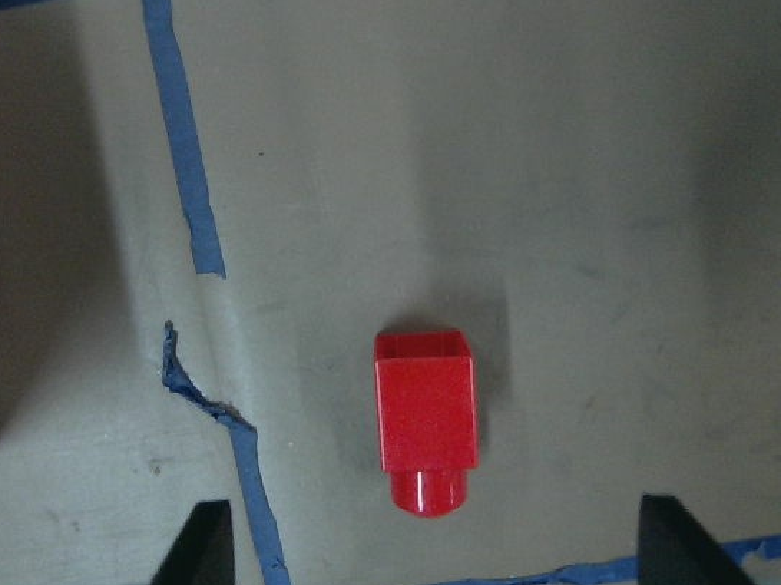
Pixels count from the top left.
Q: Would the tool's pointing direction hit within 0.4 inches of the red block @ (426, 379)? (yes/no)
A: No
